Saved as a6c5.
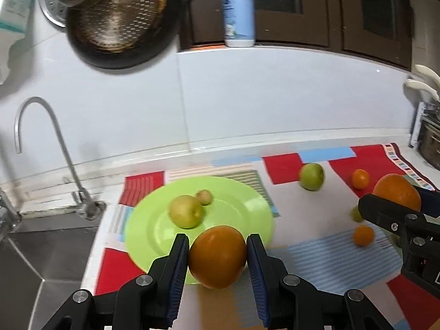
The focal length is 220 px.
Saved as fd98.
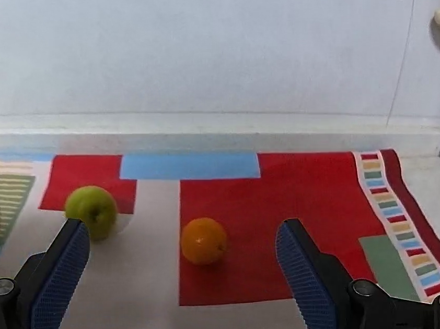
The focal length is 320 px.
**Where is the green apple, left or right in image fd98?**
Left.

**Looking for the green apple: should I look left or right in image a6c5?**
Right.

